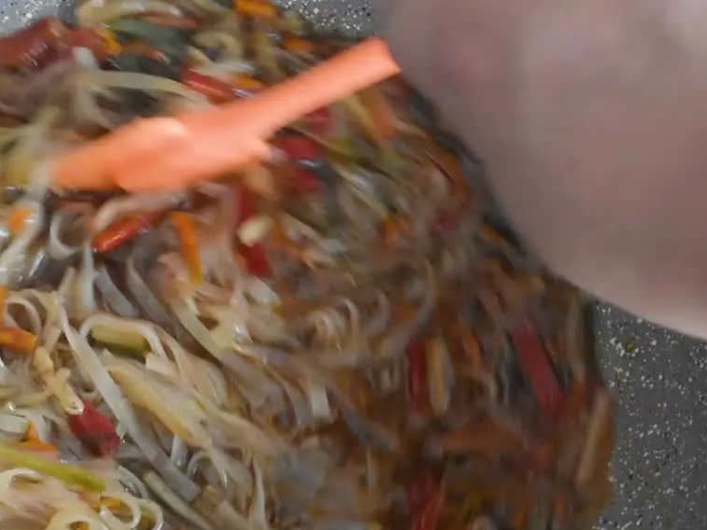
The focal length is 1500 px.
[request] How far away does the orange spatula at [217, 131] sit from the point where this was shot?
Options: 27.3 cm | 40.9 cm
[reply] 40.9 cm
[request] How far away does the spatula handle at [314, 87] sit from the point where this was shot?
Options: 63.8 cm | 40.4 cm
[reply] 40.4 cm
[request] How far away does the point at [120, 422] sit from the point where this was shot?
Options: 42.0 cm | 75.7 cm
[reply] 42.0 cm
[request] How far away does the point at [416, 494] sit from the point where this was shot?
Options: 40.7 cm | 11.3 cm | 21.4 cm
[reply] 40.7 cm
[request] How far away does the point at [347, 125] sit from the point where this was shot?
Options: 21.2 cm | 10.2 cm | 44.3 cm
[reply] 44.3 cm
